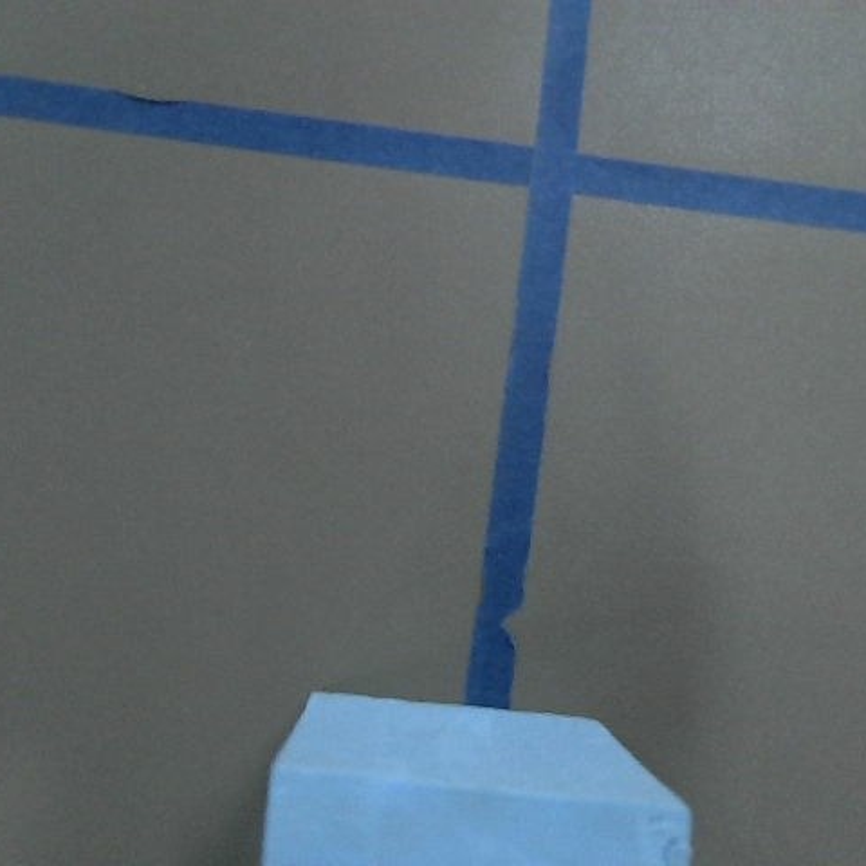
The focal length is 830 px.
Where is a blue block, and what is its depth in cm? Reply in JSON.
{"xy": [381, 783], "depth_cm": 11.7}
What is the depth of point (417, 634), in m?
0.177
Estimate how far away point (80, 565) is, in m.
0.178
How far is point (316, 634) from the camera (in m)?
0.177
